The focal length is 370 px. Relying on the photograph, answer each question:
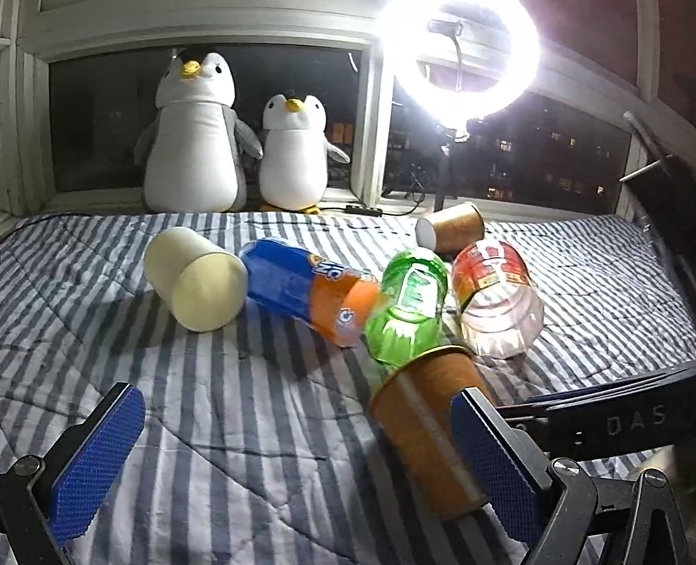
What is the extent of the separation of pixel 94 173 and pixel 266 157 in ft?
1.221

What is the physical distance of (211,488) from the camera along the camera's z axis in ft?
0.570

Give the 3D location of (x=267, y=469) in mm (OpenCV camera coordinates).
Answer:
(-44, 109, 193)

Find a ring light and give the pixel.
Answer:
(460, 46)

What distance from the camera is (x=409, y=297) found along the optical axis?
11.18 inches

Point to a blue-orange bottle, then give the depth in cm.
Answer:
[309,290], 29.5 cm

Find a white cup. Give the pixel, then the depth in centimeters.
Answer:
(197, 278), 27.6 centimeters

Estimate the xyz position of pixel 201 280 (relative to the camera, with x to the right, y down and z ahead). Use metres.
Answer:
(-0.116, -0.001, 0.280)

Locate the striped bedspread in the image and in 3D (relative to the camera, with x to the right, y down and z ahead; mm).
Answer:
(236,439), at (-66, 98, 207)

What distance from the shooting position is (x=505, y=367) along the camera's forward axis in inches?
12.17

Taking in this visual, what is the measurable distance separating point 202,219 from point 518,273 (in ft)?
1.409

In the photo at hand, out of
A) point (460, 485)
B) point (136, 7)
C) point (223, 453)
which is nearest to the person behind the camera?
point (460, 485)

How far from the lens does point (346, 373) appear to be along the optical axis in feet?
0.922

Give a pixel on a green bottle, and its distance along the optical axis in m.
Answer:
[408, 309], 0.268 m

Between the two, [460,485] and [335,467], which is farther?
[335,467]

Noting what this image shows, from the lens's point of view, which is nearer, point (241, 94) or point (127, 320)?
point (127, 320)

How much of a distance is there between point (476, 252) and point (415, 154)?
1.328ft

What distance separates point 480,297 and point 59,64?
0.809 meters

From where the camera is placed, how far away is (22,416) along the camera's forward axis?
171mm

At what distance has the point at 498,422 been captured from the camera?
3.61 inches

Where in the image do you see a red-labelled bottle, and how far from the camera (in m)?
[496,293], 0.307 m

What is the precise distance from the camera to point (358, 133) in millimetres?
678

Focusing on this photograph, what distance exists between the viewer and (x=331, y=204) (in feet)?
2.276
